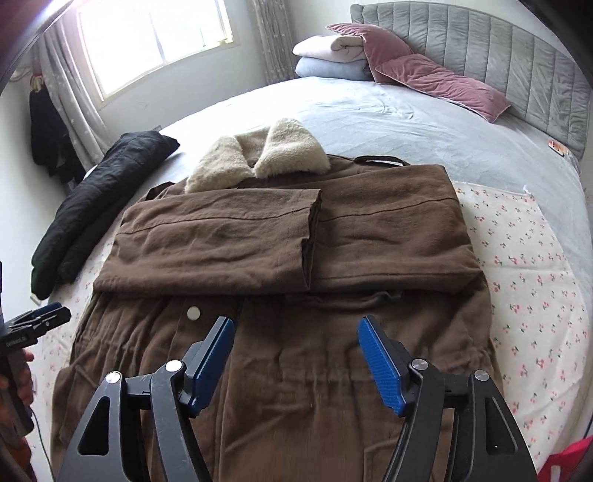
the spot at pixel (134, 240) distance from lens - 30.1 centimetres.
estimated depth of the spot at pixel (285, 126) - 37.7 centimetres.
depth reading for the spot at pixel (152, 252) - 27.5 centimetres.
camera-to-spot at pixel (117, 271) distance - 25.9 centimetres.
the spot at pixel (248, 246) camera depth - 25.6 centimetres.
